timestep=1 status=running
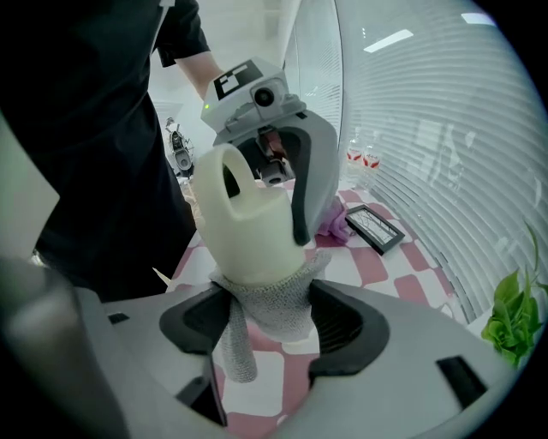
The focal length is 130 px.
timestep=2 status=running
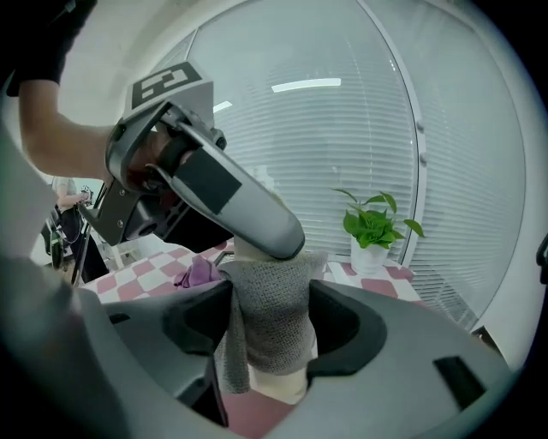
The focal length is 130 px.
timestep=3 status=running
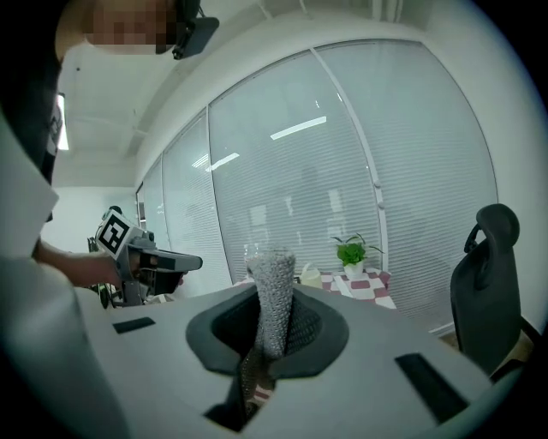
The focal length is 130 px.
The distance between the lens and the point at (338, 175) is six hundred fifty-three millimetres.
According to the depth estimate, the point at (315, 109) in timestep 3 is six hundred fifty-two millimetres from the camera.
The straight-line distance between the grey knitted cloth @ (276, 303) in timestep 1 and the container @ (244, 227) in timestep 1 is sixty-five millimetres.
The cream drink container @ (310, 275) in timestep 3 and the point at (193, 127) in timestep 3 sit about one thousand seven hundred twenty-four millimetres from each other.
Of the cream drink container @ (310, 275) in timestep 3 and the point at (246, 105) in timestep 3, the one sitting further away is the point at (246, 105) in timestep 3.
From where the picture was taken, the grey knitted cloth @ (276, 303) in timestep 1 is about eighty-three millimetres away.
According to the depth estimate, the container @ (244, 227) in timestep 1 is fifty-seven millimetres from the camera.
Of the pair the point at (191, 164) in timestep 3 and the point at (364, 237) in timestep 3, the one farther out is the point at (191, 164) in timestep 3.
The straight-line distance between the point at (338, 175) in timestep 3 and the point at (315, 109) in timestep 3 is four hundred fifty-six millimetres.
